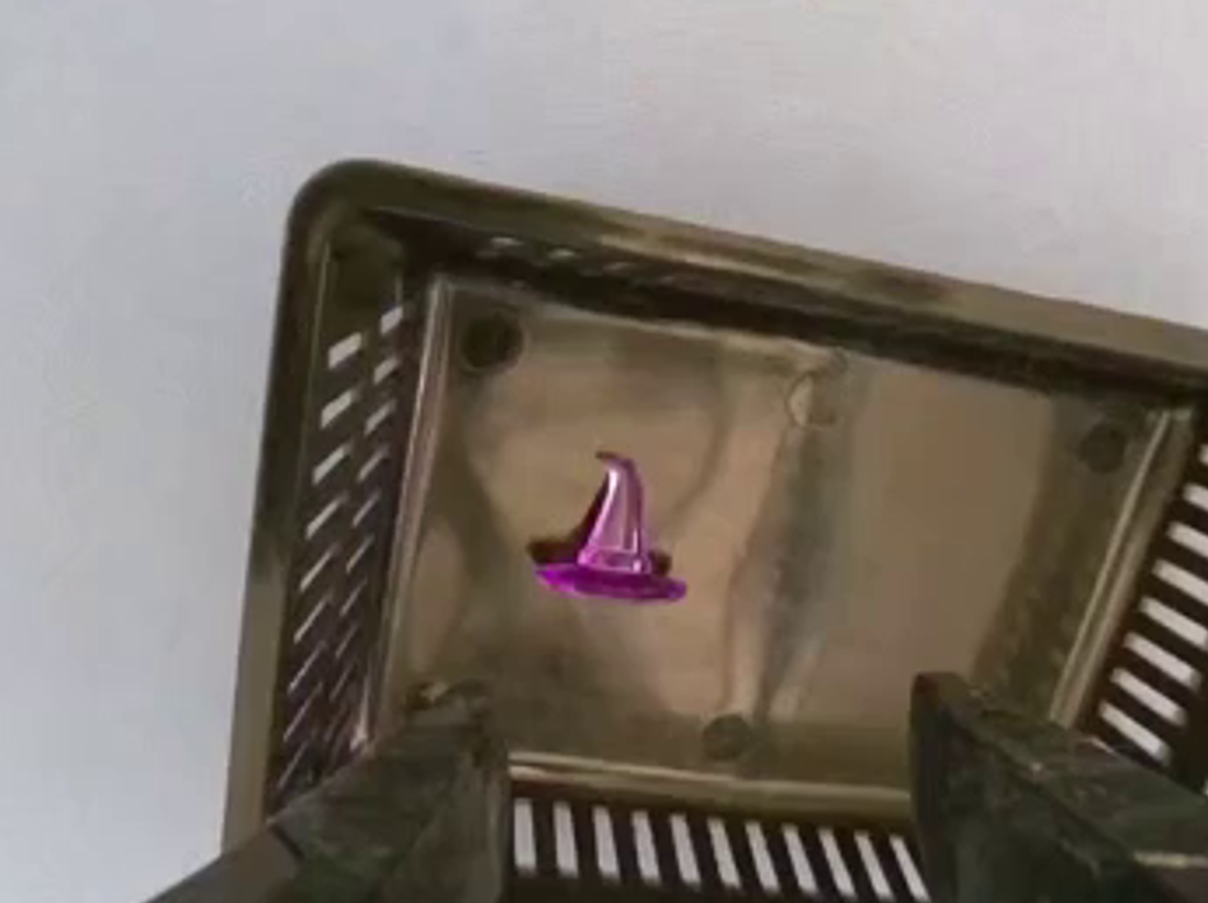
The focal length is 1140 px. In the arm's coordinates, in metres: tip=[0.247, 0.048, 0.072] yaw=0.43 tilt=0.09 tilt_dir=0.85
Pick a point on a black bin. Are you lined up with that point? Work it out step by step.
Black bin: at (887, 593)
Where the gripper would land: (629, 535)
Offset right in the picture ~ 0.044 m
Offset up in the picture ~ -0.012 m
Picture right, in the arm's axes = (cos(yaw), sin(yaw)) = (cos(0.43), sin(0.43)) = (0.909, 0.417)
Picture up, in the arm's axes = (-sin(yaw), cos(yaw)) = (-0.417, 0.909)
Move = offset right * picture right + offset up * picture up = 0.044 * (0.909, 0.417) + (-0.012) * (-0.417, 0.909) = (0.045, 0.007) m
Target = tip + move = (0.247, 0.048) + (0.045, 0.007) = (0.292, 0.055) m
Length of the move = sqrt(0.045**2 + 0.007**2) = 0.046 m
Lined up (within 0.02 m)? 0.046 >= 0.02, so no
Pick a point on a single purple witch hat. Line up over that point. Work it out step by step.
Single purple witch hat: at (604, 530)
Where the gripper would land: (629, 535)
Offset right in the picture ~ -0.004 m
Offset up in the picture ~ 0.001 m
Picture right, in the arm's axes = (cos(yaw), sin(yaw)) = (cos(0.43), sin(0.43)) = (0.909, 0.417)
Picture up, in the arm's axes = (-sin(yaw), cos(yaw)) = (-0.417, 0.909)
Move = offset right * picture right + offset up * picture up = -0.004 * (0.909, 0.417) + 0.001 * (-0.417, 0.909) = (-0.004, -0.001) m
Target = tip + move = (0.247, 0.048) + (-0.004, -0.001) = (0.243, 0.047) m
Length of the move = sqrt((-0.004)**2 + (-0.001)**2) = 0.004 m
Already lined up (within 0.02 m)? 0.004 < 0.02, so yes
